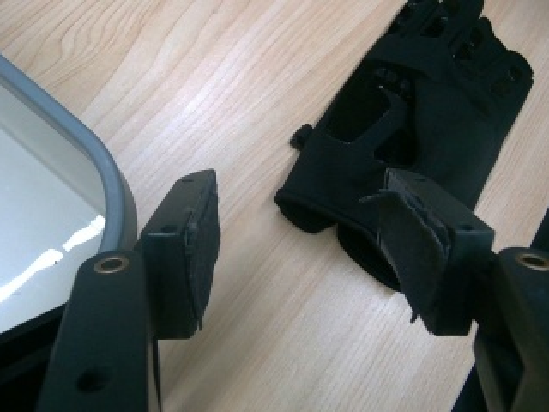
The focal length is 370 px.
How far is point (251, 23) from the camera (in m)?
0.24
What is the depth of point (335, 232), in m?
0.20
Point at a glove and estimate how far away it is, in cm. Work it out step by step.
Location: (424, 109)
Edge pixels: (349, 79), (480, 191)
Apparent size = √((480 − 349)² + (191 − 79)²) = 172 px
Physical size ≈ 9.6 cm
Depth = focal length × physical size ÷ apparent size = 370 × 9.6 ÷ 172 = 20.7 cm
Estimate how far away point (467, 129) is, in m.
0.21
